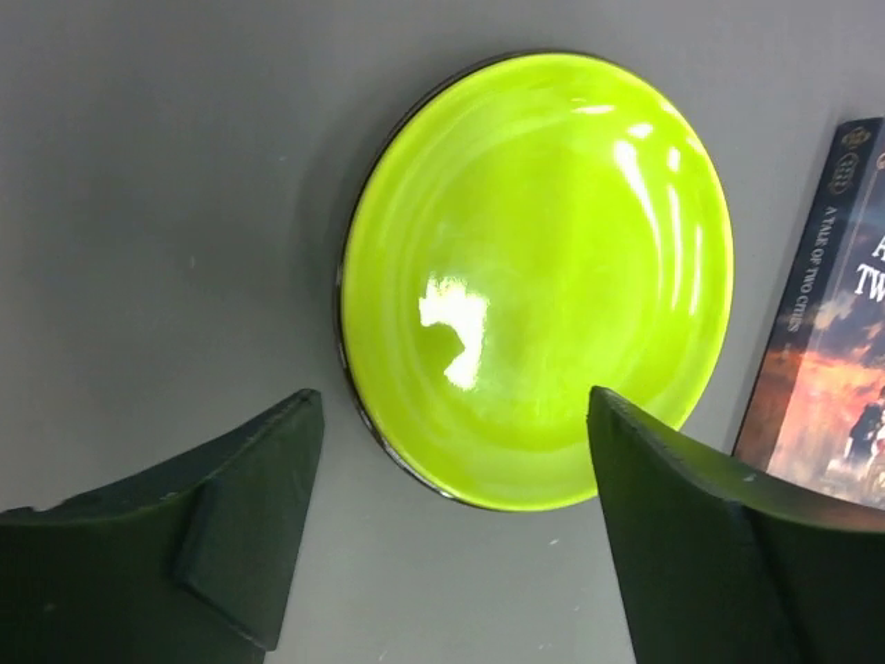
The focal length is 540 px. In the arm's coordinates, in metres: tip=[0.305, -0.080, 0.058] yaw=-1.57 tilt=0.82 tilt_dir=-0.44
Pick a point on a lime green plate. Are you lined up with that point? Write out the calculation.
Lime green plate: pixel (539, 248)
Where the gripper would land if lowered straight down: (415, 379)
Gap right in the image ≈ 0.049 m
Gap up in the image ≈ 0.042 m
Image right, in the arm's axes = (cos(yaw), sin(yaw)) = (cos(-1.57), sin(-1.57)) = (0.001, -1.000)
Image up, in the arm's axes = (-sin(yaw), cos(yaw)) = (1.000, 0.001)
Move = gap right × image right + gap up × image up = 0.049 × (0.001, -1.000) + 0.042 × (1.000, 0.001) = (0.042, -0.049) m
New position = tip + move = (0.305, -0.080) + (0.042, -0.049) = (0.347, -0.129) m
Distance to move = √(0.042² + (-0.049)²) = 0.065 m
Lined up (within 0.02 m)? 0.065 ≥ 0.02, so no
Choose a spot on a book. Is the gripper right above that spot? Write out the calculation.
Book: pixel (812, 429)
Where the gripper would land if lowered straight down: (415, 379)
Gap right in the image ≈ 0.200 m
Gap up in the image ≈ -0.044 m
Image right, in the arm's axes = (cos(yaw), sin(yaw)) = (cos(-1.57), sin(-1.57)) = (0.001, -1.000)
Image up, in the arm's axes = (-sin(yaw), cos(yaw)) = (1.000, 0.001)
Move = gap right × image right + gap up × image up = 0.200 × (0.001, -1.000) + (-0.044) × (1.000, 0.001) = (-0.044, -0.200) m
New position = tip + move = (0.305, -0.080) + (-0.044, -0.200) = (0.261, -0.280) m
Distance to move = √((-0.044)² + (-0.200)²) = 0.205 m
Lined up (within 0.02 m)? 0.205 ≥ 0.02, so no
